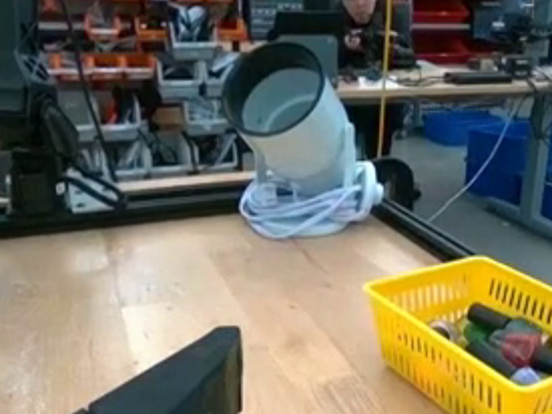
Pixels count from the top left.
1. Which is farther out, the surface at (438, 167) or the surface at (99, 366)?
The surface at (438, 167)
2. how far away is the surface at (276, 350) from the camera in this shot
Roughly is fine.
About 47 cm
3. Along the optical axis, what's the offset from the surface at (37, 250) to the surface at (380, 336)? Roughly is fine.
About -24 cm
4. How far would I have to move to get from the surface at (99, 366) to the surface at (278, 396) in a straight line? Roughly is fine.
About 13 cm
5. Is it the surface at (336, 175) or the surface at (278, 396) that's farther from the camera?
The surface at (336, 175)
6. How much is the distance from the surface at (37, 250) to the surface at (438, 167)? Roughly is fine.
About 321 cm
